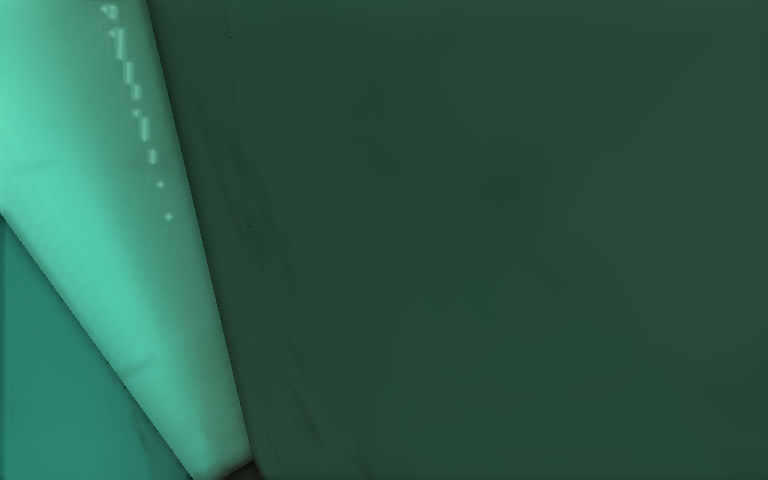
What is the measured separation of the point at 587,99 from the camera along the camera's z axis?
0.066m

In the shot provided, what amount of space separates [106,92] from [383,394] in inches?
8.25

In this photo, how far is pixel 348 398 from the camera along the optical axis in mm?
224

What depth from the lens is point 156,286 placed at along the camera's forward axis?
42.2 centimetres

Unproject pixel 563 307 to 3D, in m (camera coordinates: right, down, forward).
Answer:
(0.028, 0.011, 0.085)

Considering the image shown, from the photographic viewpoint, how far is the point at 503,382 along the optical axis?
4.36 inches

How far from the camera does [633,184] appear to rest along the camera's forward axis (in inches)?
2.58

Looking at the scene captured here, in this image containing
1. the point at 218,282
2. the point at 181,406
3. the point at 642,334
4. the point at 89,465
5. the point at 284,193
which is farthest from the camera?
the point at 181,406

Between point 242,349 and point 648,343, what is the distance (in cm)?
43.2

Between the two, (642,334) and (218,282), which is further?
(218,282)

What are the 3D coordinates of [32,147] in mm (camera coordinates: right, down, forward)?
(-178, -47, 273)

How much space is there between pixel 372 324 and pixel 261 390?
33.8 cm

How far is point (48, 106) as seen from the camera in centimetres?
26.1

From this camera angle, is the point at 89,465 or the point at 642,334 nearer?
the point at 642,334

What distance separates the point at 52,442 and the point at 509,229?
7.26 inches

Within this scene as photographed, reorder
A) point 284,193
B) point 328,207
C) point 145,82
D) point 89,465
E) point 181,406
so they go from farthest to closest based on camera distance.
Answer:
point 181,406, point 145,82, point 89,465, point 284,193, point 328,207

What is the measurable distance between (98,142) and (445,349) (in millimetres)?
249

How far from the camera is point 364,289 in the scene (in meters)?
0.157

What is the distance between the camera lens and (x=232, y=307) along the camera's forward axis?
1.360ft

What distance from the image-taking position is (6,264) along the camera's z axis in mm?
248

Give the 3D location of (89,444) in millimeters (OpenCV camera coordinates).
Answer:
(-134, 93, 245)

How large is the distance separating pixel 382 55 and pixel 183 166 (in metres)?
0.272
